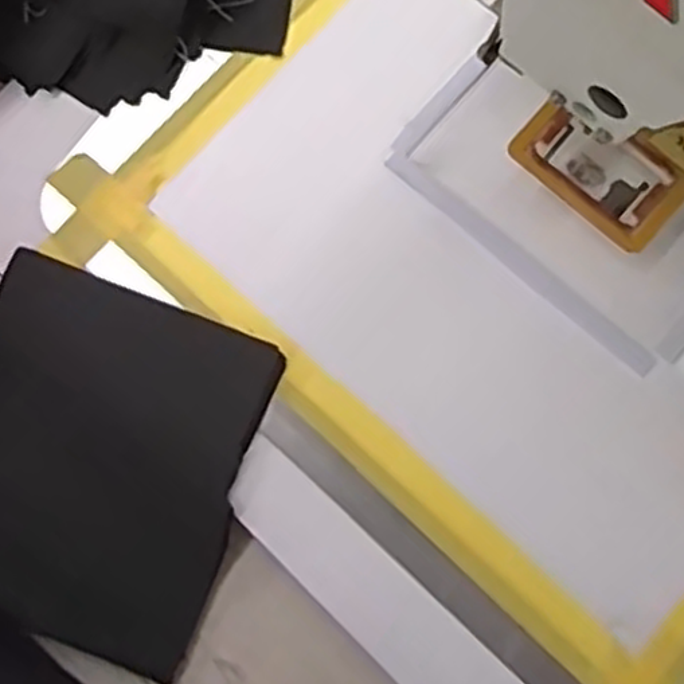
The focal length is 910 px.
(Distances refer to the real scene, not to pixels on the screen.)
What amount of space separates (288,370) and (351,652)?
13.8cm

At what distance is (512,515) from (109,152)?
0.267m

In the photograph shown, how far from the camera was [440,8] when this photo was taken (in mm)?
467

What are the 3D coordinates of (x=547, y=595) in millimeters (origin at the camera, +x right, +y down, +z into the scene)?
(93, 115, 430)

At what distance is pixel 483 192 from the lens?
17.79 inches

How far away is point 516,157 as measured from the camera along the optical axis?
436 millimetres

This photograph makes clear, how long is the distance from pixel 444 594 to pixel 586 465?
9.0 cm

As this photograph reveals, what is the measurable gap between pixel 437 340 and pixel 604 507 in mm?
109

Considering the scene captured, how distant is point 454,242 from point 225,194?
4.67 inches

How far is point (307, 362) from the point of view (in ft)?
1.447

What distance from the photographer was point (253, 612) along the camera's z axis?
454 mm

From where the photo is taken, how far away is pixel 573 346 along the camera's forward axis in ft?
1.465

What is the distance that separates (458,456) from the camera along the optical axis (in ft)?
1.485

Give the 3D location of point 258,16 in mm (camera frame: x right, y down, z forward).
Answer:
(-44, -171, 466)

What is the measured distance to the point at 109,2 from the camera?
1.462 feet

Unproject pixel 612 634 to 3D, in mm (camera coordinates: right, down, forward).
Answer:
(122, 131, 428)

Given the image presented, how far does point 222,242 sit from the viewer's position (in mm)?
460

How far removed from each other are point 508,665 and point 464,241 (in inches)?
7.78
